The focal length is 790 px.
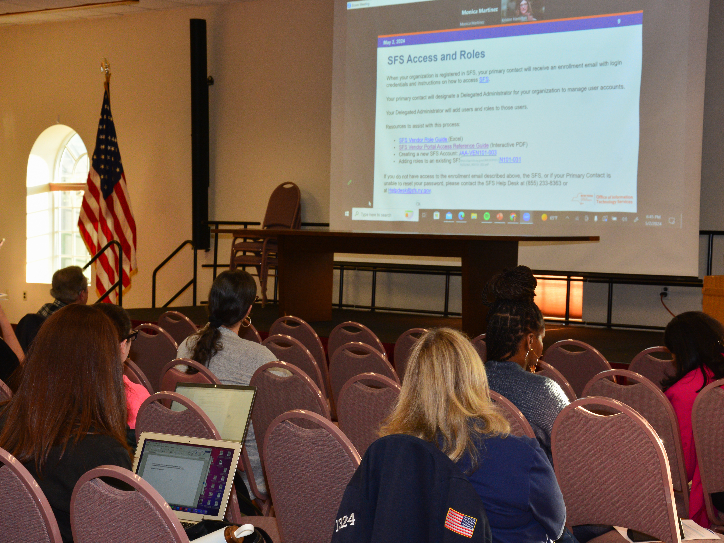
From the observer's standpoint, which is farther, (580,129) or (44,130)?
(44,130)

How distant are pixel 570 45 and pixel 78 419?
18.9ft

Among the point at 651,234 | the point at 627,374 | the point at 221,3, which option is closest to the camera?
the point at 627,374

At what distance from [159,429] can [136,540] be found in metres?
0.86

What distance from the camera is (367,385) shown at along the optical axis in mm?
3335

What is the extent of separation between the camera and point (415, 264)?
8420 millimetres

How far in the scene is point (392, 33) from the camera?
754 centimetres

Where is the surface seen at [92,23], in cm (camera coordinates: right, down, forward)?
(-353, -324, 1025)

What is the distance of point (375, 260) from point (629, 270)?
298 cm

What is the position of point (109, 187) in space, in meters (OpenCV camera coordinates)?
(-3.03, -1.01, 9.37)

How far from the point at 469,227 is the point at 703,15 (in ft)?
8.07

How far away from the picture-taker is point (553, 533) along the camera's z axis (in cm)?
162

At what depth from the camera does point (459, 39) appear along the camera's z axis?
712 centimetres

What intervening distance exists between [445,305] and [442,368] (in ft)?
21.7

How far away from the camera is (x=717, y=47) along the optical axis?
6.79 meters

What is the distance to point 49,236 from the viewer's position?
11179mm

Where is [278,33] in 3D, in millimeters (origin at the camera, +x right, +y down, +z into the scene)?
(-964, -2740, 9091)

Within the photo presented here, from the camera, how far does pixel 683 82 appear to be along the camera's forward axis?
6.22 metres

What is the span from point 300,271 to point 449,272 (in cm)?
184

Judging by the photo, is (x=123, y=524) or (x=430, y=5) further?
(x=430, y=5)

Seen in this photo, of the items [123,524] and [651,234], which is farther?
[651,234]

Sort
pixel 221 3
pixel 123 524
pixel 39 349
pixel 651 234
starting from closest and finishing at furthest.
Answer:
1. pixel 123 524
2. pixel 39 349
3. pixel 651 234
4. pixel 221 3

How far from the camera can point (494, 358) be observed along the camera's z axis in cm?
237
